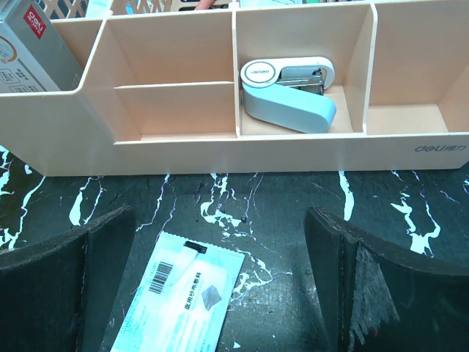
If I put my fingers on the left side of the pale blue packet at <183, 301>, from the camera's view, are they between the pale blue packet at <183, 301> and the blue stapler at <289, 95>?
No
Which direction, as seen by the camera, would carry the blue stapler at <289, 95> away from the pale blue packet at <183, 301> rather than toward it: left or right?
Right
